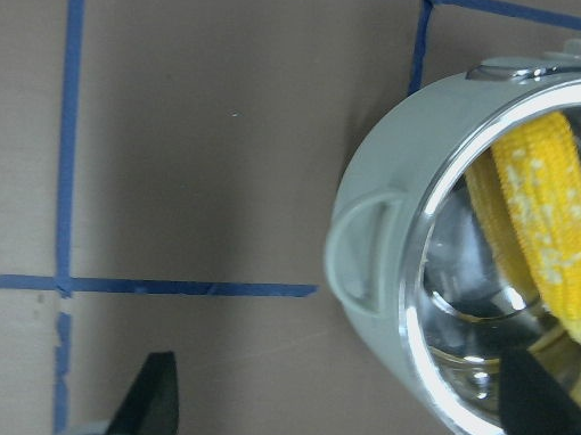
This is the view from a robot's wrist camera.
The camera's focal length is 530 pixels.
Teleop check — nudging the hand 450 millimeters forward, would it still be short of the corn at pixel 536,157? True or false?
False
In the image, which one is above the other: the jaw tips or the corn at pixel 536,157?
The corn at pixel 536,157 appears above the jaw tips in the image.
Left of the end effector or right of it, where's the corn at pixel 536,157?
Right for the corn at pixel 536,157.
